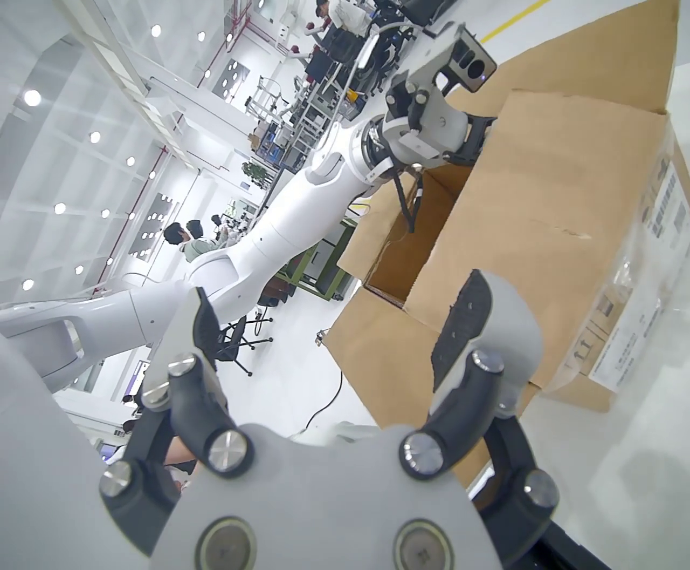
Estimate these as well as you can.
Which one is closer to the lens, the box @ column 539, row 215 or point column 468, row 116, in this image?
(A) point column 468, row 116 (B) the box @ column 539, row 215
(B)

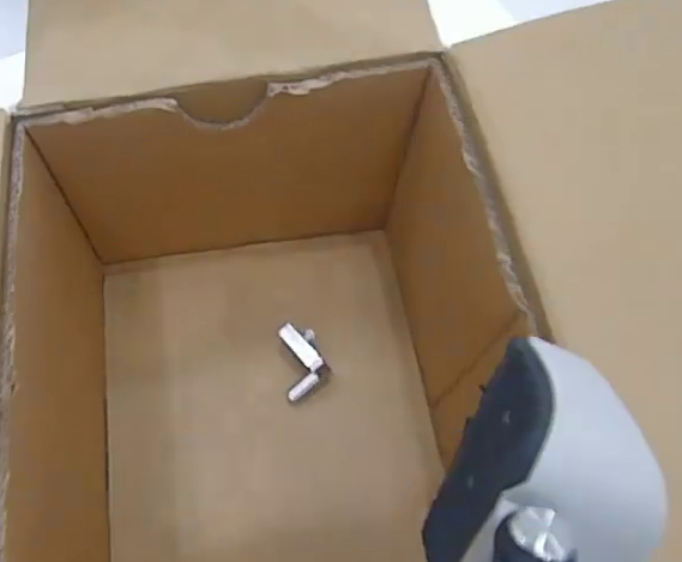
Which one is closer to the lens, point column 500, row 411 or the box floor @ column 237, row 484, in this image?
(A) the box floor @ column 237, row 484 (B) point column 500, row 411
(B)

